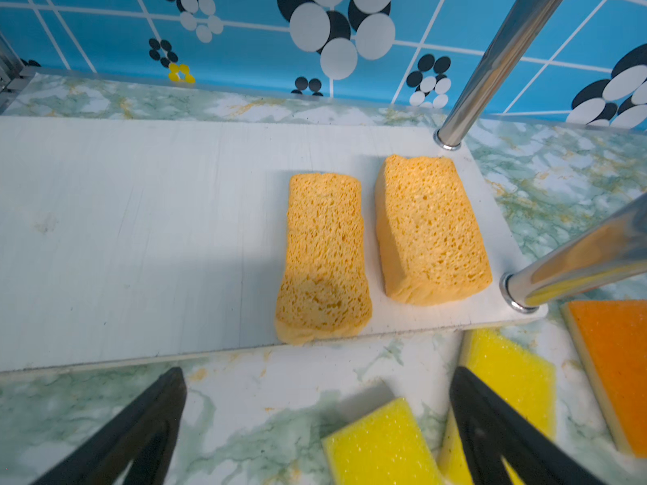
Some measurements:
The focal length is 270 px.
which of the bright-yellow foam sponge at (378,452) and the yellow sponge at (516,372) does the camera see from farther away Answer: yellow sponge
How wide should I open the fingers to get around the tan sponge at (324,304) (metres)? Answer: 0.050
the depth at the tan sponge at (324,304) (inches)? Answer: 6.4
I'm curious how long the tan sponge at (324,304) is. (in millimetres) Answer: 109
